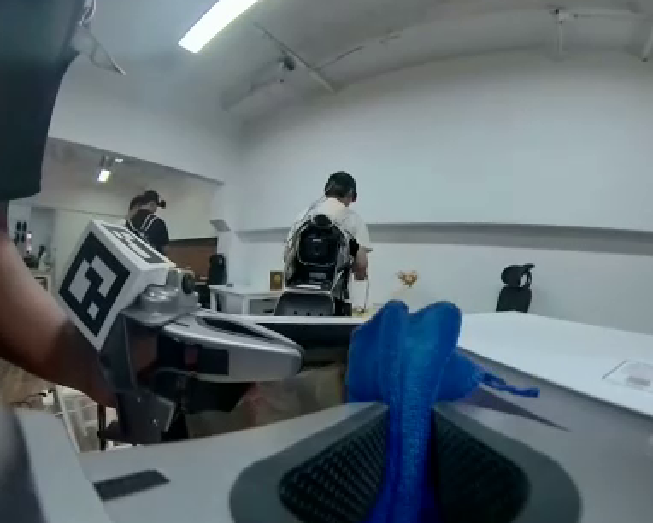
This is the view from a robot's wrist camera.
the depth at the surface at [219, 99]? Roughly is fine.
Answer: Around 3.4 m.
Measure how much further back the surface at [323, 98] is relative to the surface at [564, 111]. Roughly is fine.
Answer: Close to 1.6 m.
From where this photo was taken, how far away is the surface at [197, 173]? Roughly is fine.
Answer: Roughly 3.5 m.
